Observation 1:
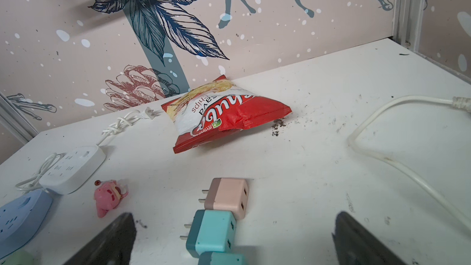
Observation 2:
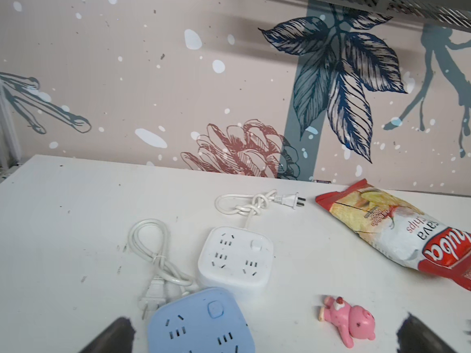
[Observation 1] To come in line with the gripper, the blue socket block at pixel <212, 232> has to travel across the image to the right.
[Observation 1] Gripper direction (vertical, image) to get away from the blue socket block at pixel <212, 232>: up.
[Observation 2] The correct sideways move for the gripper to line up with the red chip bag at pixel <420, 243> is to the right.
